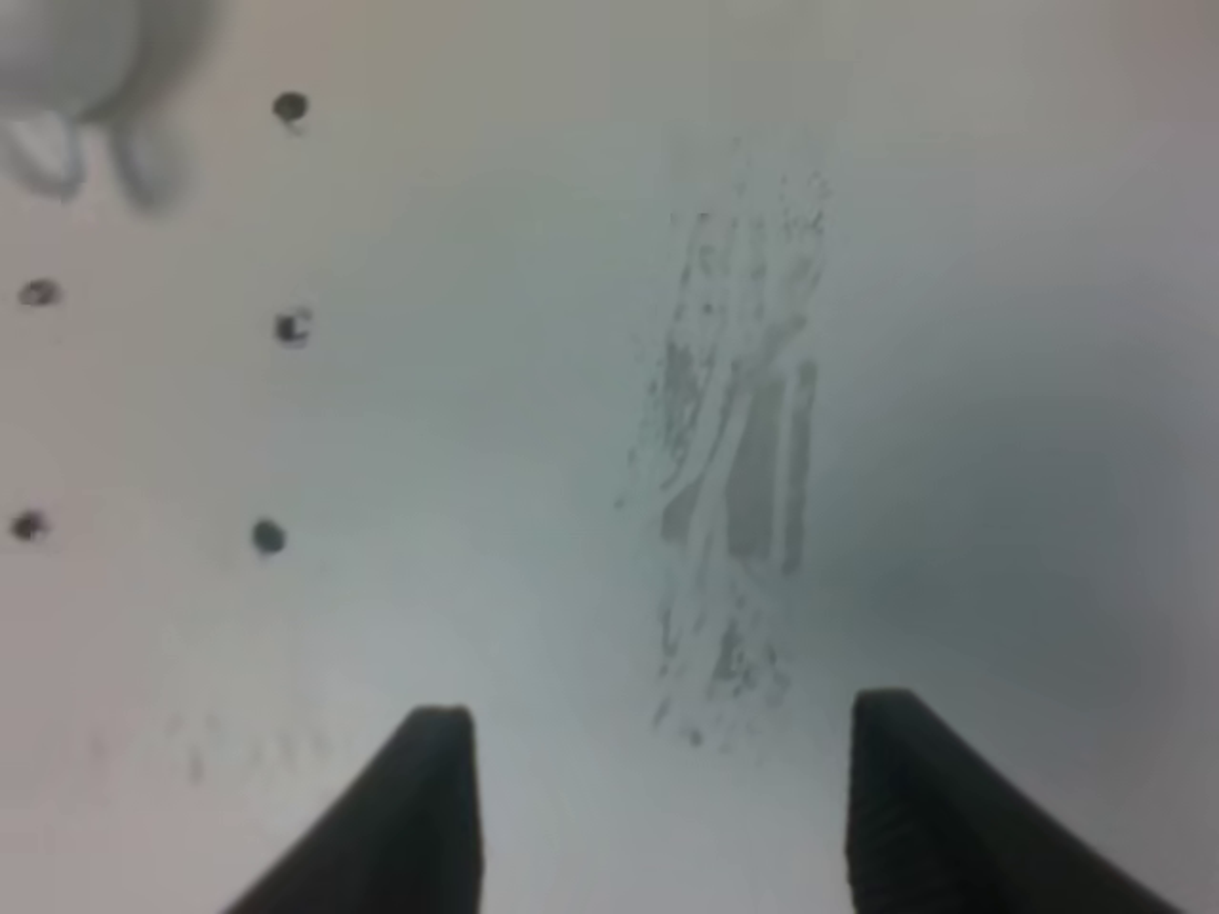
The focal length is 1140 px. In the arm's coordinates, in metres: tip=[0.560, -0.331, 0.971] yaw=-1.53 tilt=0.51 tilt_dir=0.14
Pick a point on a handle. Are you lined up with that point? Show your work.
Handle: at (40, 143)
Where the gripper would land: (665, 654)
Offset right in the picture: about -0.196 m
Offset up in the picture: about 0.161 m
Picture right, in the arm's axes = (cos(yaw), sin(yaw)) = (cos(-1.53), sin(-1.53)) = (0.041, -0.999)
Picture up, in the arm's axes = (-sin(yaw), cos(yaw)) = (0.999, 0.041)
Move = offset right * picture right + offset up * picture up = -0.196 * (0.041, -0.999) + 0.161 * (0.999, 0.041) = (0.153, 0.202) m
New position = tip + move = (0.560, -0.331) + (0.153, 0.202) = (0.713, -0.129) m
Length of the move = sqrt(0.153^2 + 0.202^2) = 0.253 m
Lined up (within 0.02 m)? 0.253 >= 0.02, so no
